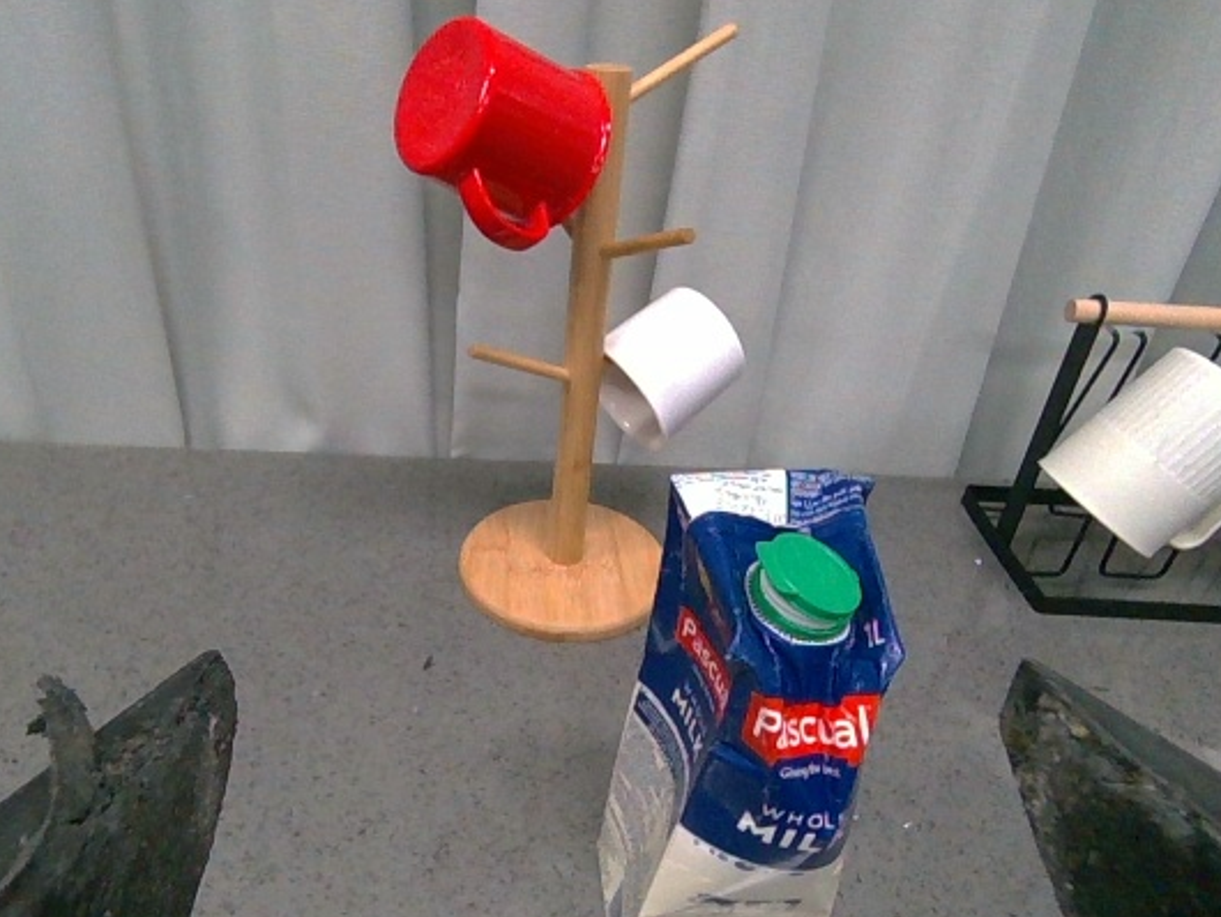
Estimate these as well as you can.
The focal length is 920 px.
Tell me if the red mug is wider than 20 cm. Answer yes or no. No
How much distance separates the camera from the red mug in cm? Just the number. 37.1
